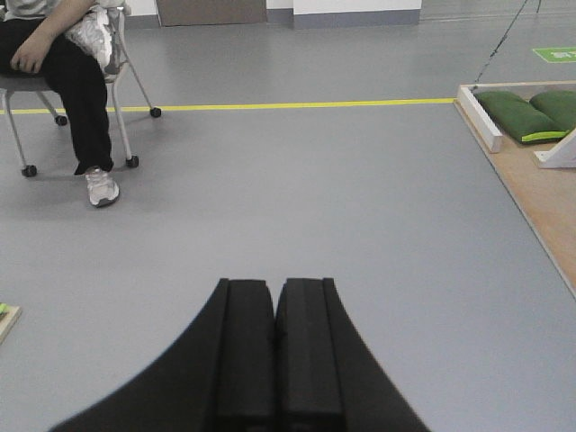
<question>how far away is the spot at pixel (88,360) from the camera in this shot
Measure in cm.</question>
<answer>117.4 cm</answer>
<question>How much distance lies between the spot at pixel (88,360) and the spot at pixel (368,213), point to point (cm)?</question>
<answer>98.9 cm</answer>
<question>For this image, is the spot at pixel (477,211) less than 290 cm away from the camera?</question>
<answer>yes</answer>
